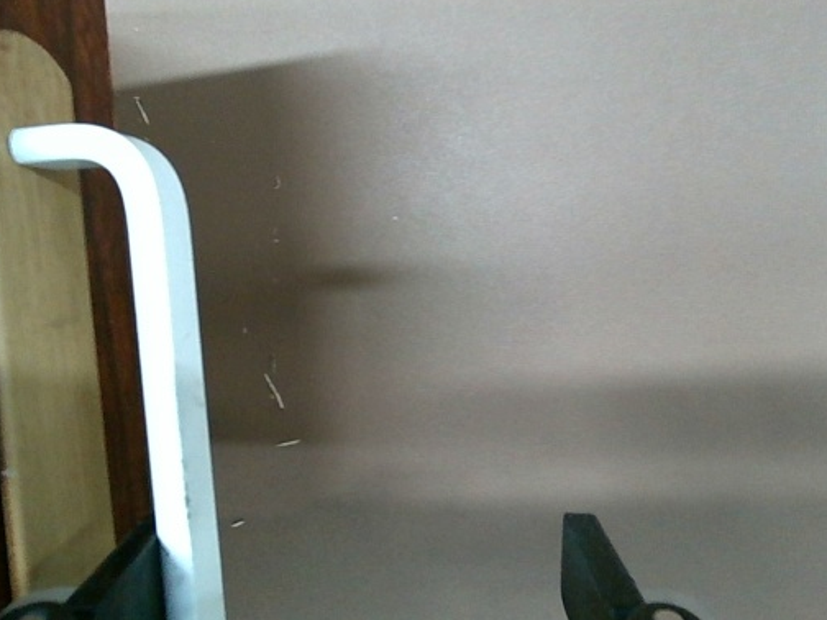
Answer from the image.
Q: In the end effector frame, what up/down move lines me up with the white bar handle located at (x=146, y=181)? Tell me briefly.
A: Offset is 3.4in up.
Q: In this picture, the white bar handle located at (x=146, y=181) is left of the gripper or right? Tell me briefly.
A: Pretty sure it's left.
